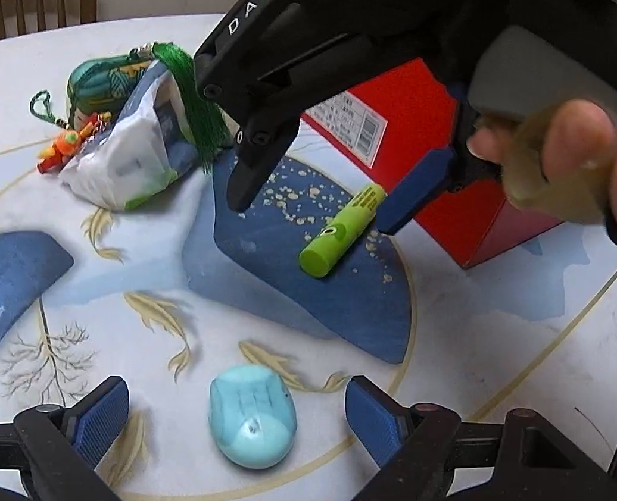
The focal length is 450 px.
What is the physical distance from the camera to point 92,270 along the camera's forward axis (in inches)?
7.58

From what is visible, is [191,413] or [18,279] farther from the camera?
[18,279]

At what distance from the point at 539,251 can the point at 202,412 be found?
250mm

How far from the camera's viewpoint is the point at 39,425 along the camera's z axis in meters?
0.075

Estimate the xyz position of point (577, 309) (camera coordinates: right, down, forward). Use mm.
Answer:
(180, 35, 253)

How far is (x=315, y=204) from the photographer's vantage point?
0.880 ft

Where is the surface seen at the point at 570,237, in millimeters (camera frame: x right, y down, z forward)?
(215, -13, 315)

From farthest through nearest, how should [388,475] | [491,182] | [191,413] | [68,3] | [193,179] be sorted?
[68,3] → [193,179] → [491,182] → [191,413] → [388,475]

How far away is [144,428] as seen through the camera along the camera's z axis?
14.5 centimetres

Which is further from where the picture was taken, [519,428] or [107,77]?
[107,77]

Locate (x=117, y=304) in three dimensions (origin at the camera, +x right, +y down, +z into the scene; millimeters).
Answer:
(-85, 24, 183)

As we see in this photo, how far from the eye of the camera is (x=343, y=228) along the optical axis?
23.1cm

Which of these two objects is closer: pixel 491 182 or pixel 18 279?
pixel 18 279

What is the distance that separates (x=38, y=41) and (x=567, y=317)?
57.9 centimetres

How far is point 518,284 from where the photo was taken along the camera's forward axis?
25.5cm

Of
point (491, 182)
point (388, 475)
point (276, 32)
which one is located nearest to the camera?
point (388, 475)

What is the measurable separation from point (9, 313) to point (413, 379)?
184 millimetres

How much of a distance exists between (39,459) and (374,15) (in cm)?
13.8

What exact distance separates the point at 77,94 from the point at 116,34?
295mm

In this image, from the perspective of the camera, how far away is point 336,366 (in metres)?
0.187

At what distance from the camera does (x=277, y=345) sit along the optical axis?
18.8 cm

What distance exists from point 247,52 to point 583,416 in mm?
233

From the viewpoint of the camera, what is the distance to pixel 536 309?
243 mm
